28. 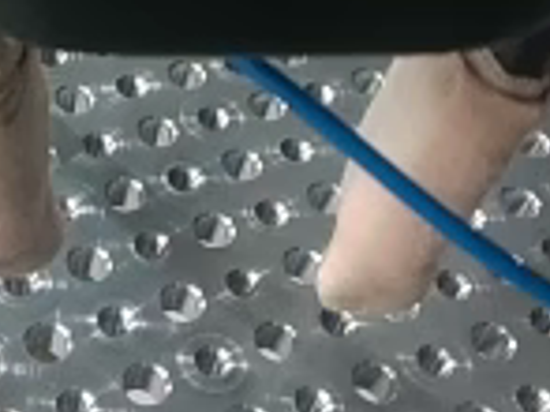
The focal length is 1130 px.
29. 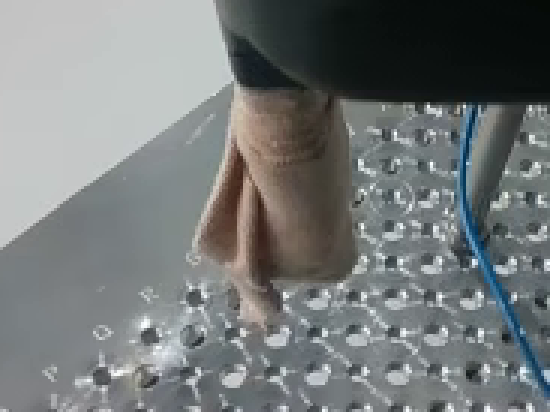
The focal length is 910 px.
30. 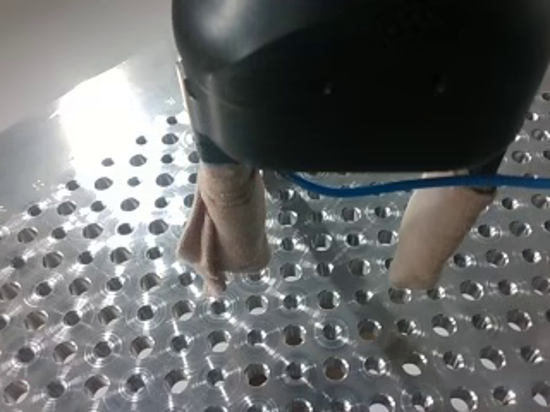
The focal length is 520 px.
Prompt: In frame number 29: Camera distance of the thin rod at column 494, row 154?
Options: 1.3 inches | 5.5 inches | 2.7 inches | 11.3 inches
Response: 11.3 inches

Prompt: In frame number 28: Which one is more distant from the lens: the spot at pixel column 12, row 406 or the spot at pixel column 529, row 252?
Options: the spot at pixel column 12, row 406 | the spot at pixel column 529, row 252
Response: the spot at pixel column 529, row 252

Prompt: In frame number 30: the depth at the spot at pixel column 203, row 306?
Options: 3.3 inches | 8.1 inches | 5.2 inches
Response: 8.1 inches

